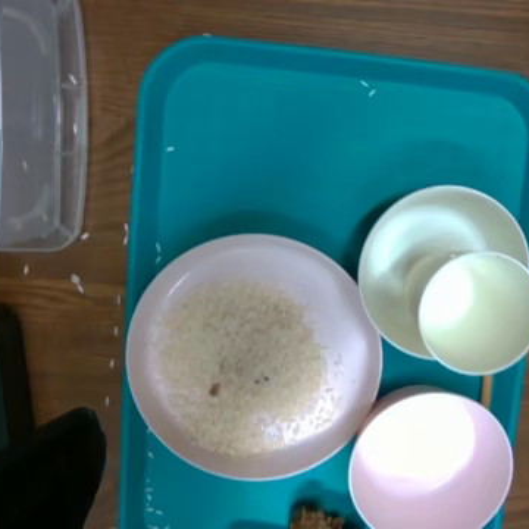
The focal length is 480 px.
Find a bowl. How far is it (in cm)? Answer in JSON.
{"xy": [254, 259], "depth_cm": 35.1}
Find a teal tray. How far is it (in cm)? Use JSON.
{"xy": [281, 152], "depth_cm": 35.1}
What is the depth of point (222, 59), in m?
0.337
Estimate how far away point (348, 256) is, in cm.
36.4
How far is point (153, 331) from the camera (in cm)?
35.5
